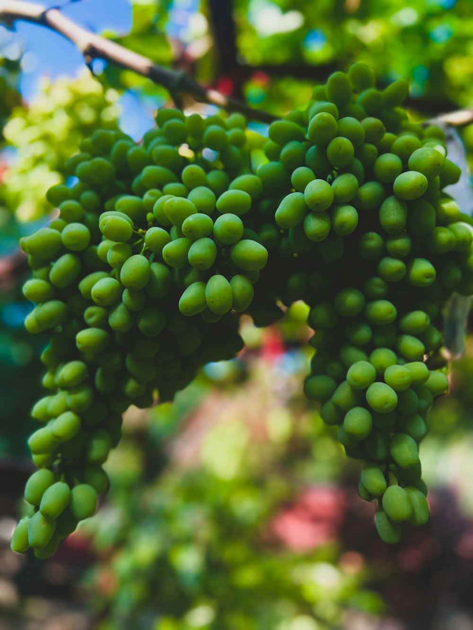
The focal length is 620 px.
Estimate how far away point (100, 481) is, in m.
0.300
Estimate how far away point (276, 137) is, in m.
0.307
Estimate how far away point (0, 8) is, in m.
0.393
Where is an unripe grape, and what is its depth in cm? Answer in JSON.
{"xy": [397, 504], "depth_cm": 26.3}
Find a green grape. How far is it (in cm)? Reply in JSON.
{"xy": [40, 530], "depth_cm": 27.4}
